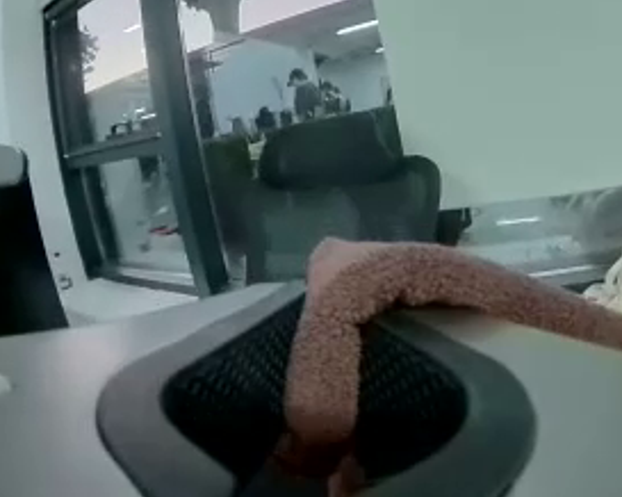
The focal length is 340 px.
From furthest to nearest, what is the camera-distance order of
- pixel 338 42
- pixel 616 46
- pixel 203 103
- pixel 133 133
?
pixel 133 133, pixel 203 103, pixel 338 42, pixel 616 46

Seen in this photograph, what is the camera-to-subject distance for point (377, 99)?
0.871 meters

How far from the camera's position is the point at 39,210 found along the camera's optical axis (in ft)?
5.276

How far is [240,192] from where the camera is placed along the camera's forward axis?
1280mm

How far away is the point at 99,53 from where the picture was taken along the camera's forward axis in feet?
4.360

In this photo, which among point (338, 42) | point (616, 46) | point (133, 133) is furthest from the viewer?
point (133, 133)

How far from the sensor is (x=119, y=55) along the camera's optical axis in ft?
4.160

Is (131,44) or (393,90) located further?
(131,44)

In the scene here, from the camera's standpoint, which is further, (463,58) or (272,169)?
(272,169)

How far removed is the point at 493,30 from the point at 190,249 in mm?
1284

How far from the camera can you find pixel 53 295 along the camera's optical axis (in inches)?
48.51

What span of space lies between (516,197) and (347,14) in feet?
2.188

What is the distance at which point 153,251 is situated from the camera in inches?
73.09

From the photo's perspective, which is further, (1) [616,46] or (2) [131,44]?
(2) [131,44]

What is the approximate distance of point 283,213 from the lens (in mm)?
908

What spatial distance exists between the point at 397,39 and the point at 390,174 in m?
0.341

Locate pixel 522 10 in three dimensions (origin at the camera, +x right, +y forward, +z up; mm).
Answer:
(493, 563, 502)

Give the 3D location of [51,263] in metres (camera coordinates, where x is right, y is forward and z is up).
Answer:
(-1.358, 1.678, -0.171)

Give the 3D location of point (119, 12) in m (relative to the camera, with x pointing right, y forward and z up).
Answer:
(-0.896, 1.178, 0.967)

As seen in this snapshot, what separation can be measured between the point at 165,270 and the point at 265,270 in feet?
3.458

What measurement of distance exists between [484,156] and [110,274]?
191.2cm

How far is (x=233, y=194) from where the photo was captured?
4.266ft

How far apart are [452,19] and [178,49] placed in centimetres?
101.2
